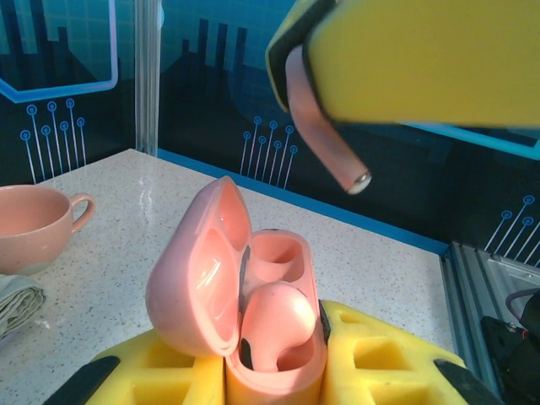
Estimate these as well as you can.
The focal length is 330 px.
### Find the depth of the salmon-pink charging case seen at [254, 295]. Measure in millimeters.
70 millimeters.

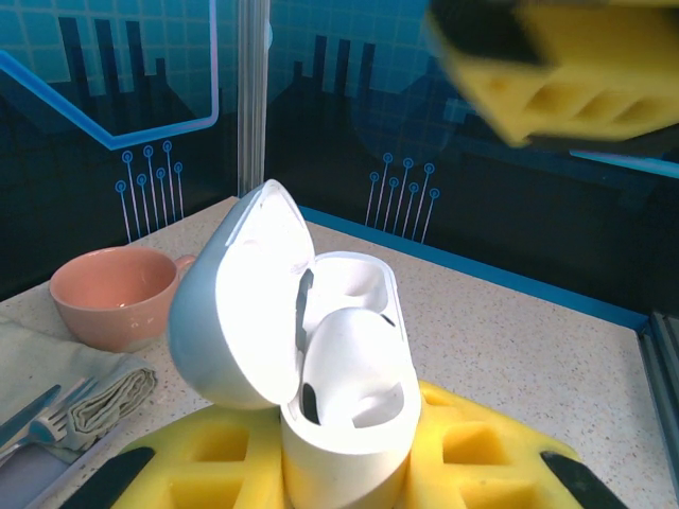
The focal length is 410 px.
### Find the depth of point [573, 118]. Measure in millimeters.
92 millimeters.

